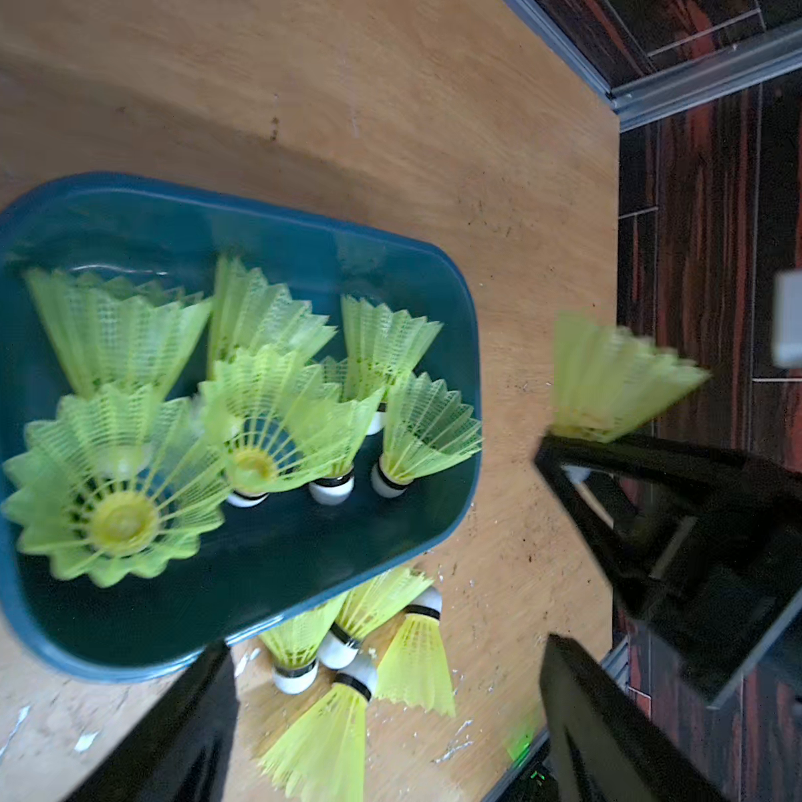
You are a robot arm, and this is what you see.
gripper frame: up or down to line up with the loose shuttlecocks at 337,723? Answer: The gripper should go down.
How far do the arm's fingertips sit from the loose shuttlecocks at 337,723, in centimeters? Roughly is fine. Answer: It's 22 centimeters.
